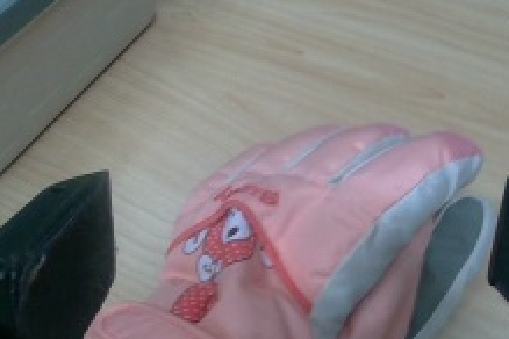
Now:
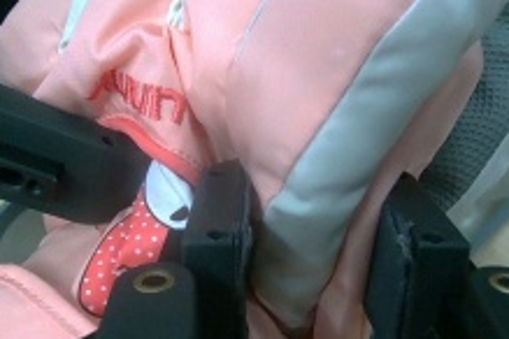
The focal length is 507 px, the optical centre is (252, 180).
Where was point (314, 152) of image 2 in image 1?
out of view
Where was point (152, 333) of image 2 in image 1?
on the gripper
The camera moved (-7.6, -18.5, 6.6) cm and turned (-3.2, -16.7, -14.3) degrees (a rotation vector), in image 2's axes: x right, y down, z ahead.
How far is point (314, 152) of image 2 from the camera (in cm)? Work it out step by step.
Match in image 1: out of view, so can't triangulate
Depth by eye ≈ 7.5 cm
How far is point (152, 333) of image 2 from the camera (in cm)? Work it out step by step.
Match in image 1: it moves with the camera, so can't triangulate
Depth by eye ≈ 5.6 cm
